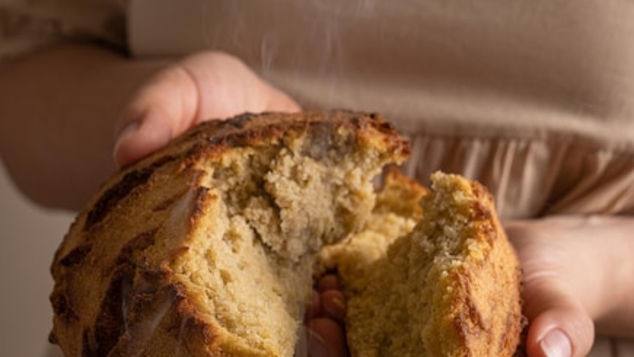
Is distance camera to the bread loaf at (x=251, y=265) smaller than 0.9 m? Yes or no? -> Yes
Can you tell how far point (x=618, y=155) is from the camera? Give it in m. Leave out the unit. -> 0.817
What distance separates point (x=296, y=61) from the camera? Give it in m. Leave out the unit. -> 0.813
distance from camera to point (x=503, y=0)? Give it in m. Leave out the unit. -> 0.797
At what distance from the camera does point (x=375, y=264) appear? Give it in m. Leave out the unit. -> 0.723
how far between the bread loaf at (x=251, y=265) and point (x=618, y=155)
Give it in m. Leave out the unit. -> 0.249
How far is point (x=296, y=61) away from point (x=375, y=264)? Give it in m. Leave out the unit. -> 0.146
